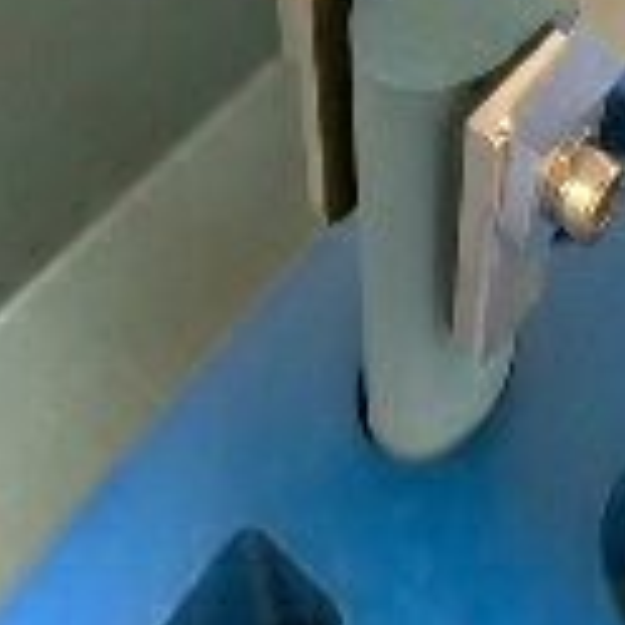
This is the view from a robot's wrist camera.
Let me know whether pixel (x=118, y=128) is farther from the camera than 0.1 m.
Yes
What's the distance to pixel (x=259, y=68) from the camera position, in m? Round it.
About 0.32 m
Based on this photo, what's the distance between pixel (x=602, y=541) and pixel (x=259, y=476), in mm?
About 76 mm
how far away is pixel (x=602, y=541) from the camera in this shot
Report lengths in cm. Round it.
About 16 cm
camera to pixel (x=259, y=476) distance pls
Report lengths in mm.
About 172 mm
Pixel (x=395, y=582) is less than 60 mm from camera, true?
No
